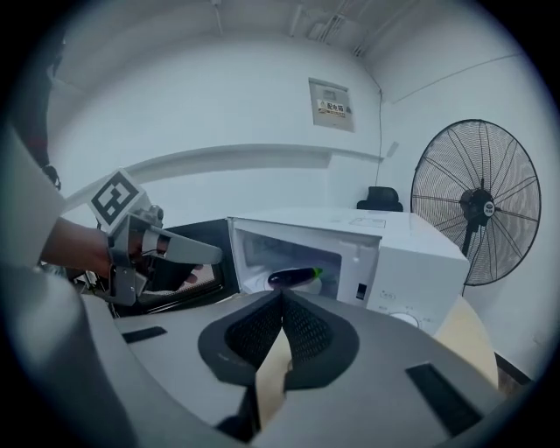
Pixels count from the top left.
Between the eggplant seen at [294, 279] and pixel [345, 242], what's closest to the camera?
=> Pixel [345, 242].
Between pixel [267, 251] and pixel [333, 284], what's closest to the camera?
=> Pixel [333, 284].
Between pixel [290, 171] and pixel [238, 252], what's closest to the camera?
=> Pixel [238, 252].
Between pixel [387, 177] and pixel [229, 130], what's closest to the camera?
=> Pixel [229, 130].
